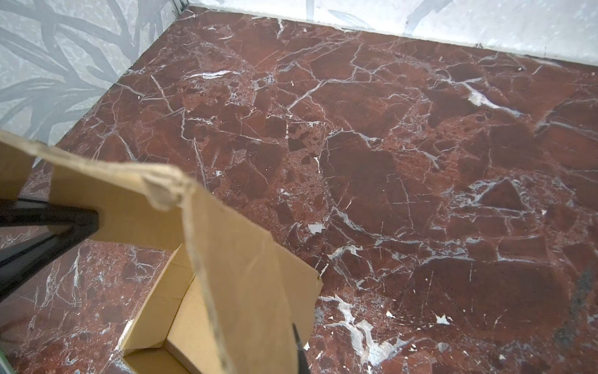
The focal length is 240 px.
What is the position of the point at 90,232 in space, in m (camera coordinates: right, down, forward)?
(-0.146, 0.030, 0.151)

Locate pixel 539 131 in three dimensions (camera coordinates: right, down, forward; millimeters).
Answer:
(304, -65, 338)

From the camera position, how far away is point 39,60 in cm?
44.1

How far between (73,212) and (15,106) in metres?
0.54

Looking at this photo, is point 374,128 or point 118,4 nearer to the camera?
point 374,128

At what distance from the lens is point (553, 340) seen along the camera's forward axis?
0.24 meters

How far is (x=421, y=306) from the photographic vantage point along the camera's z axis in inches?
10.22

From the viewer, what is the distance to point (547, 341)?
0.785ft

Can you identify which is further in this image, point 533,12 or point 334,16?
point 334,16

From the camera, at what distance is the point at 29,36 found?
0.42 metres

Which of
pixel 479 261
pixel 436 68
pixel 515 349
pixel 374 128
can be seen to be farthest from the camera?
pixel 436 68

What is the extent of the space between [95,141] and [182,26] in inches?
13.29

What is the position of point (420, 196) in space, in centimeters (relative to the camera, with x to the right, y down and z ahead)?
(15.1, 1.2, 31.4)

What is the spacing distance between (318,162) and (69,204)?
0.917 ft

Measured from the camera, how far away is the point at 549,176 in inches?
12.24

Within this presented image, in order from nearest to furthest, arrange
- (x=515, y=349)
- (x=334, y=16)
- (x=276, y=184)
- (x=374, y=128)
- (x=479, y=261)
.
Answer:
(x=515, y=349) < (x=479, y=261) < (x=276, y=184) < (x=374, y=128) < (x=334, y=16)

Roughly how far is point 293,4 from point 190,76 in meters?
0.27

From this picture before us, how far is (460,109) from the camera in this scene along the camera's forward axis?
1.206 ft

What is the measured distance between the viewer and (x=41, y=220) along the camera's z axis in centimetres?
12.2

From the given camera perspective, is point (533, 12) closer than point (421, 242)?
No

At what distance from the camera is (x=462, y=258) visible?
0.910 ft

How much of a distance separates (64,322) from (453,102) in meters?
0.62

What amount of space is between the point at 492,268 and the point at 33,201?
39.5 cm
